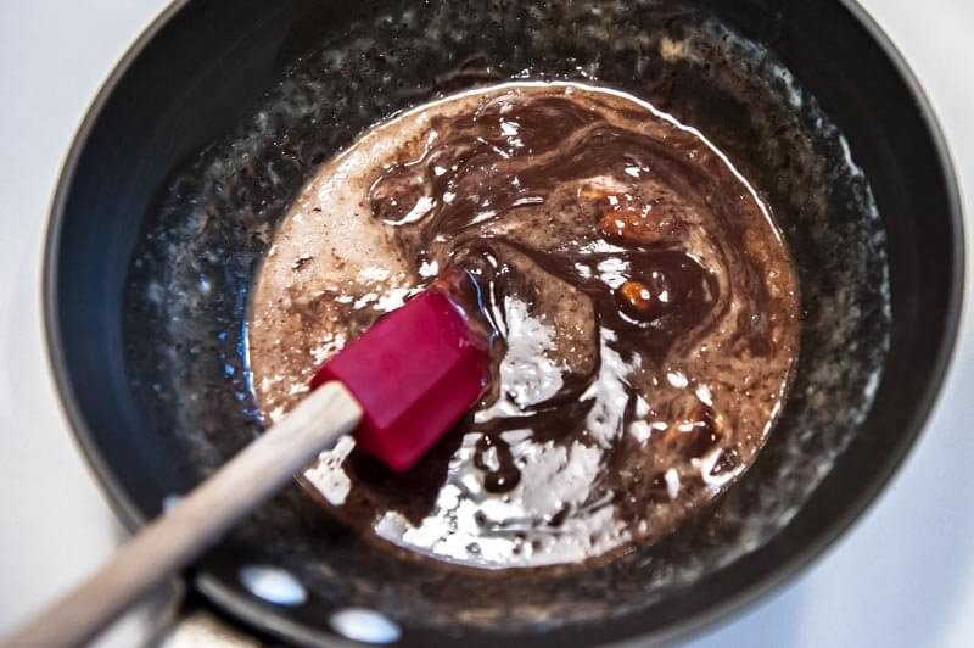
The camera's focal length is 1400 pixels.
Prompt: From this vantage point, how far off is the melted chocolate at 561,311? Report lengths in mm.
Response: 446

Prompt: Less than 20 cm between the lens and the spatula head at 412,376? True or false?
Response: False.

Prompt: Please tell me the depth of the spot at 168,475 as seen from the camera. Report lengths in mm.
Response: 391

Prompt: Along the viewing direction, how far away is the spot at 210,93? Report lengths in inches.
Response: 17.4

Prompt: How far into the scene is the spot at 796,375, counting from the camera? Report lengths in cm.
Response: 43.2

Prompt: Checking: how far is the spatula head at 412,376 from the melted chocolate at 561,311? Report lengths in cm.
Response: 6.7

